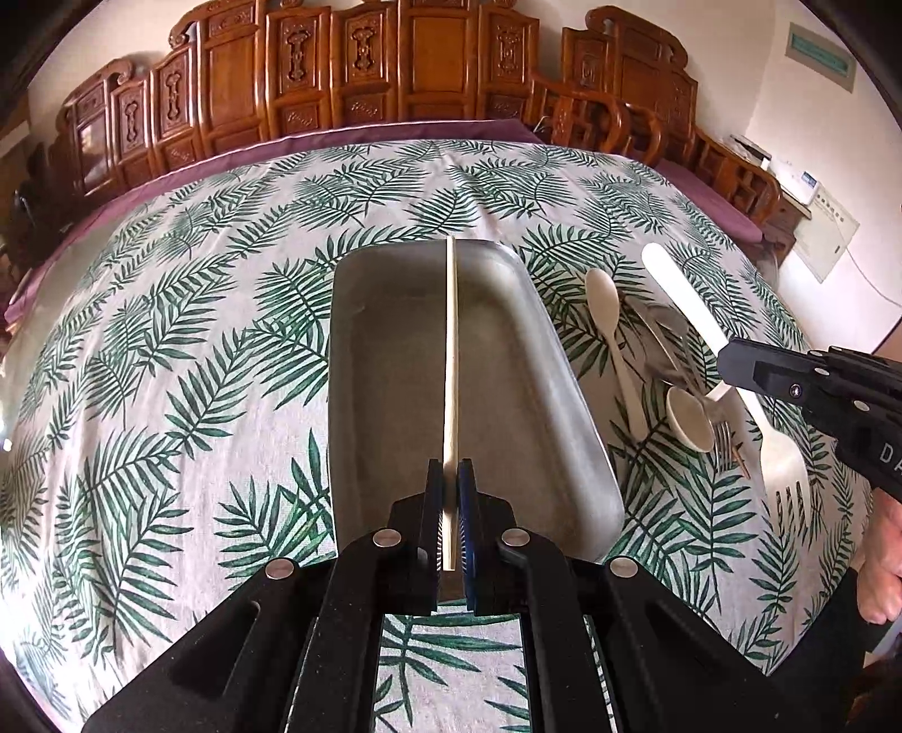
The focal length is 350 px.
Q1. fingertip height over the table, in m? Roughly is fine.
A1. 0.06 m.

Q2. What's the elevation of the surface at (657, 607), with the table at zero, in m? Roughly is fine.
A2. 0.12 m.

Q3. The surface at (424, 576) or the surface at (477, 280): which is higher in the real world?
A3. The surface at (424, 576).

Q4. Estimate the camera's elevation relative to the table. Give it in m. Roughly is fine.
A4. 0.19 m.

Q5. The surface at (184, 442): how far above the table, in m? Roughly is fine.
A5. 0.00 m.

